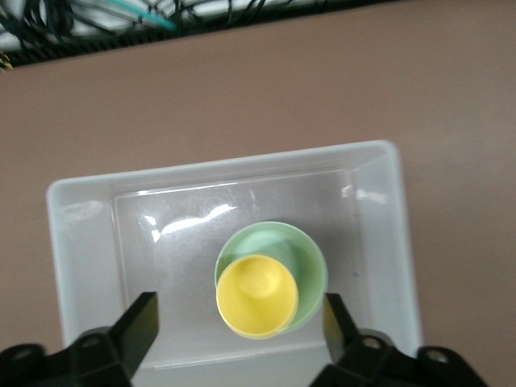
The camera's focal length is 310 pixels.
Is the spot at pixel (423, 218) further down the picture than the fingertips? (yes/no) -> No.
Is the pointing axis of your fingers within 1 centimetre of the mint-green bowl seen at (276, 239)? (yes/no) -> No.
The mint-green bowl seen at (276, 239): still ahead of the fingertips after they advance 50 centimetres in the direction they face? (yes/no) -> No.
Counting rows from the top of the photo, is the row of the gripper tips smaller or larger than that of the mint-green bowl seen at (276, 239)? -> Larger.
